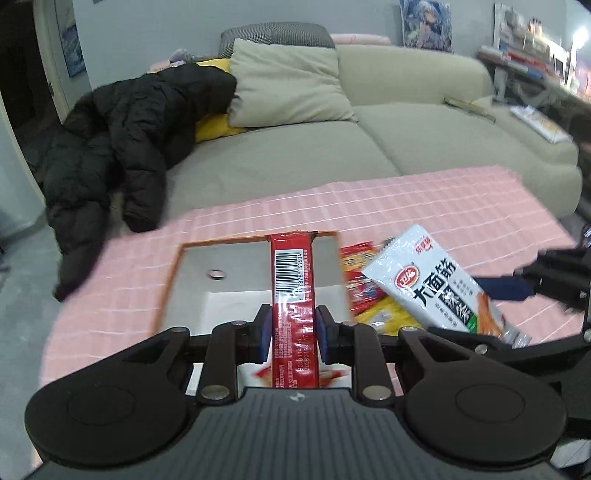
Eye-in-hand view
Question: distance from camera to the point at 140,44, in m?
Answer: 0.922 m.

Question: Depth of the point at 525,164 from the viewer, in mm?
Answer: 699 mm.

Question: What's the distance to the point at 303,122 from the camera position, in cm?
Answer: 88.7 cm.

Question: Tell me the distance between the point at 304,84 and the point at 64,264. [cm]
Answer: 93.4 cm.

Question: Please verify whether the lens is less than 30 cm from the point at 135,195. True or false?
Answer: False.

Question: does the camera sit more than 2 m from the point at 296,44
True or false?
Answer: False.

